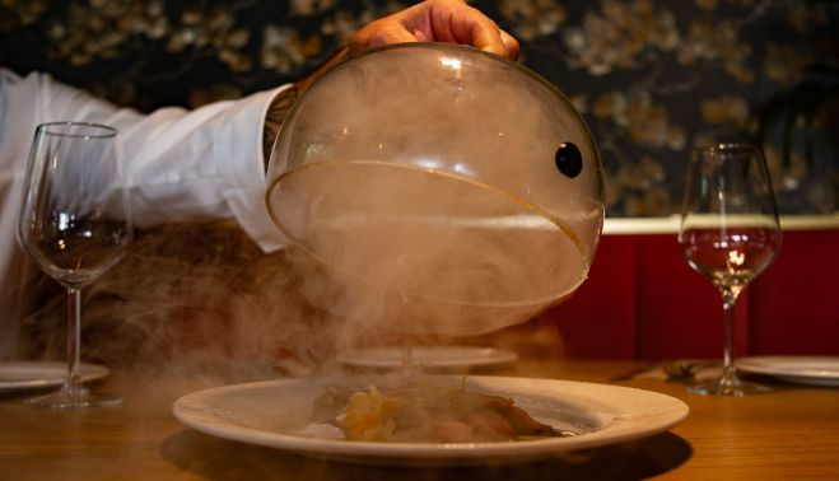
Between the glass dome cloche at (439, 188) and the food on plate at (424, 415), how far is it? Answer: Looks like 13.2cm.
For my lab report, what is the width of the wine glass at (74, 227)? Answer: Probably around 8.5cm.
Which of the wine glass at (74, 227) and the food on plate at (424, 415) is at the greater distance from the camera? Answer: The wine glass, it's more distant.
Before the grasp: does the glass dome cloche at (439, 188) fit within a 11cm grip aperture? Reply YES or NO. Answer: NO
